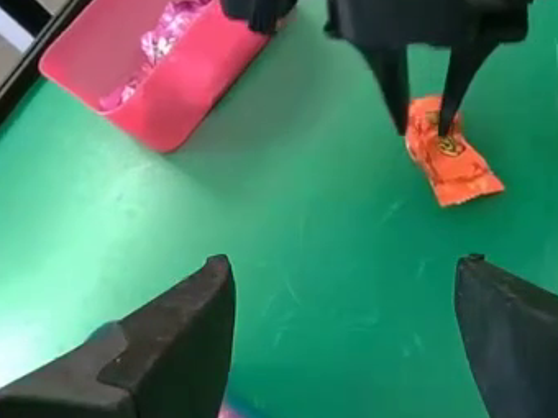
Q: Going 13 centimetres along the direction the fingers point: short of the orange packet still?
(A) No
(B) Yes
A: (B) Yes
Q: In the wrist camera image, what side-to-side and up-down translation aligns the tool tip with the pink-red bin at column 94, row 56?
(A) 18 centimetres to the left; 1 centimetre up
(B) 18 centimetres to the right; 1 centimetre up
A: (A) 18 centimetres to the left; 1 centimetre up
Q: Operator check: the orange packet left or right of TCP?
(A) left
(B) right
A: (B) right
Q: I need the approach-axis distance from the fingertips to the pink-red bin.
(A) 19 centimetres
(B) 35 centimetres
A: (B) 35 centimetres
